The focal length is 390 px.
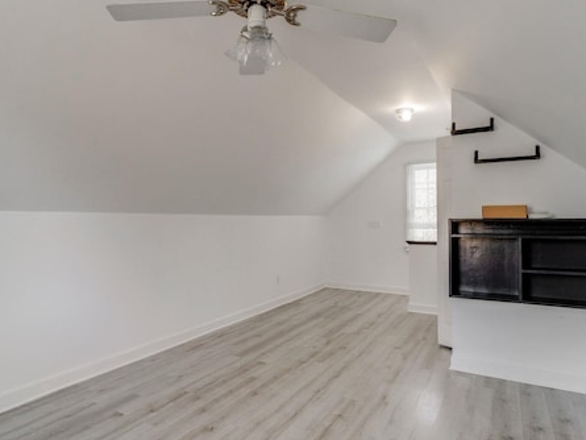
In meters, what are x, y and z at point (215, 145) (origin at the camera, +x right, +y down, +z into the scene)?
(-0.66, -0.62, 3.27)

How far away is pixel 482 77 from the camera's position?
8.24 ft

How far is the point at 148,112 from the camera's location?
2.52m

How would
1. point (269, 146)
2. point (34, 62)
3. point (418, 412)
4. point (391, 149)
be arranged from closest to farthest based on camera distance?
point (34, 62) < point (418, 412) < point (269, 146) < point (391, 149)

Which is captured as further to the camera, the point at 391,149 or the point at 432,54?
the point at 391,149

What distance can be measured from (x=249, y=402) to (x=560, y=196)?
2728mm

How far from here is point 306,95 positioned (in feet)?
11.3

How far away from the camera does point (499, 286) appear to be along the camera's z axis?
3183 millimetres

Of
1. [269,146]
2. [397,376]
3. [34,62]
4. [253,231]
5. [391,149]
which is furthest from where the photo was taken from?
[391,149]

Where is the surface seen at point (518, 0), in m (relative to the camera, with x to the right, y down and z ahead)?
(0.74, -0.73, 1.38)

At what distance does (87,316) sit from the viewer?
306cm

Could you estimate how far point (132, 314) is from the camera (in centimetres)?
343

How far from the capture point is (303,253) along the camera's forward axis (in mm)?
6436

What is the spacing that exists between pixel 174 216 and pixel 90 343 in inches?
54.7

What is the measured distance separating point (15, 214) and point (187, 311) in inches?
75.6

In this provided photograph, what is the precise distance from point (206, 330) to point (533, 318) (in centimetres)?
306

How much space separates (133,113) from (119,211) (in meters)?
1.15

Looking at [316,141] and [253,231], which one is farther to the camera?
[253,231]

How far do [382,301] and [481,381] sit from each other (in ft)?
9.32

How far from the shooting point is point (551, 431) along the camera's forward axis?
7.95ft

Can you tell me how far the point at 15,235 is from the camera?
261 centimetres

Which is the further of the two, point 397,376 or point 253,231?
point 253,231

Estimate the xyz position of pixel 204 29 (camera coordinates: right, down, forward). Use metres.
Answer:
(-0.50, -1.07, 2.22)
